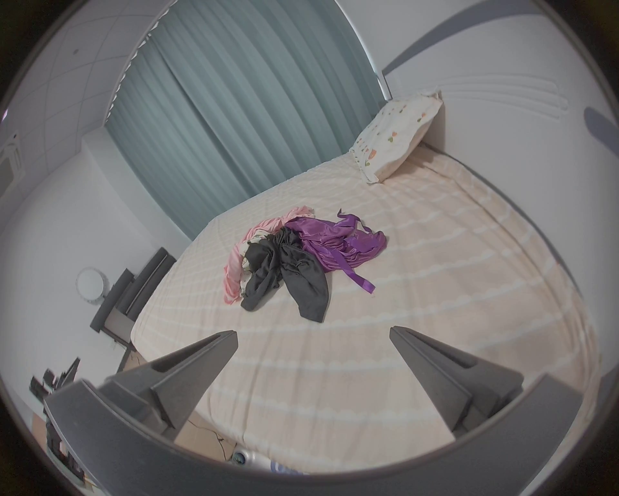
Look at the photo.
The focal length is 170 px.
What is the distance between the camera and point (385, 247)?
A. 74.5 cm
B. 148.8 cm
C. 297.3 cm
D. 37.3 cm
D. 37.3 cm
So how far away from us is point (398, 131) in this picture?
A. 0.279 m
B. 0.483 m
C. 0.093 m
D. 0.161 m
B. 0.483 m
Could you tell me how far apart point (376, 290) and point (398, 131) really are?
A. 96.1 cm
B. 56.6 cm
B. 56.6 cm
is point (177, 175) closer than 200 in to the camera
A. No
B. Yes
B. Yes
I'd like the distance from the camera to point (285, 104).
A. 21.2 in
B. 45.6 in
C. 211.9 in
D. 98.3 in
B. 45.6 in
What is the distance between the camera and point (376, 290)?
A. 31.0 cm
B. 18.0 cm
A. 31.0 cm
